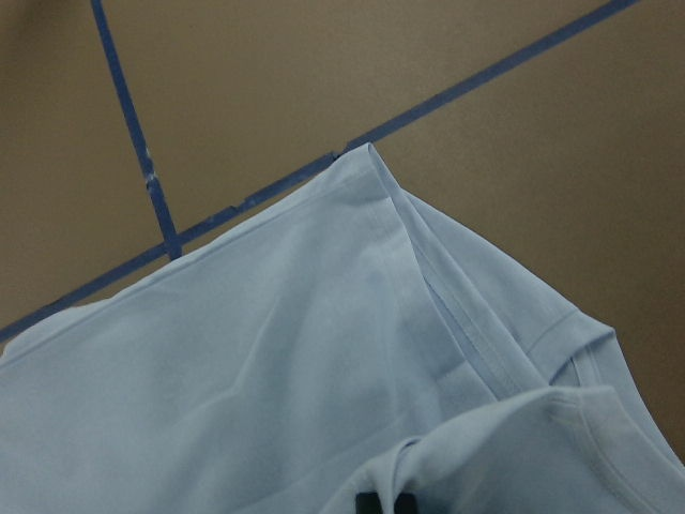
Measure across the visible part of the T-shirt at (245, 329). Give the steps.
Actual size: about 35.7 cm
Edge pixels: (26, 331), (608, 327)
Size in pixels = sqrt((608 - 26)^2 + (331 - 327)^2) = 582 px
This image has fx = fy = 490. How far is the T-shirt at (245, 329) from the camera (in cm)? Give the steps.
Depth = focal length * actual size / size in pixels = 490 * 35.7 / 582 = 30.1 cm
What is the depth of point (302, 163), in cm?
33.4
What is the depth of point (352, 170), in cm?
32.2
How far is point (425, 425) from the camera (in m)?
0.26
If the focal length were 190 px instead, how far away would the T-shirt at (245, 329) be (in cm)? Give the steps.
Depth = focal length * actual size / size in pixels = 190 * 35.7 / 582 = 11.7 cm
